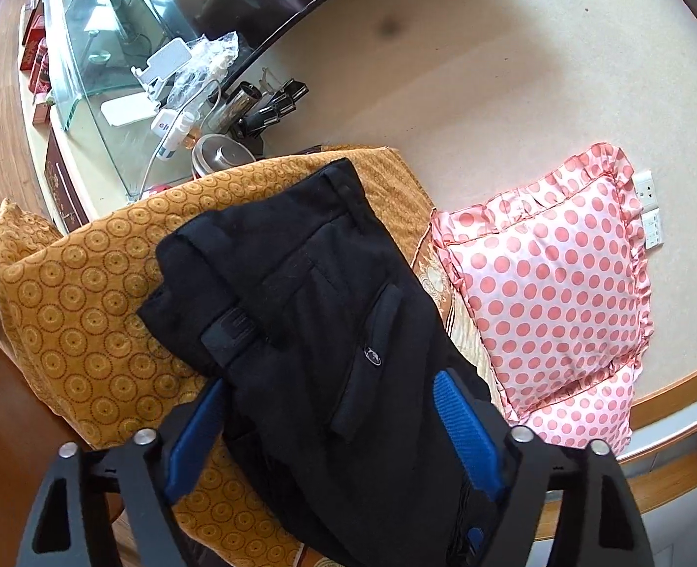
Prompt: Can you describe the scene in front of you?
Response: A black garment with a zipped pocket lies on a golden-brown cloth with a circle pattern, between my two gripper fingers. Pink polka-dot pillows with frilled edges rest against a pale wall to the right. At the upper left, a glass surface holds a cable, a white bottle and other small items.

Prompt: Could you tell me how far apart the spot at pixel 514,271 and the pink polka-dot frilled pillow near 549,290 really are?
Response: 8.5 centimetres

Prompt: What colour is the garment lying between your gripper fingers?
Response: The garment is black.

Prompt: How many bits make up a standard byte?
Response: Eight bits

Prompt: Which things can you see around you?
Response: I can see a black garment, a patterned golden-brown cloth, polka-dot pillows, wall sockets, a white bottle, a cable and a glass surface.

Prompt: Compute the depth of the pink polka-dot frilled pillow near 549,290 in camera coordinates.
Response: 45.6 centimetres

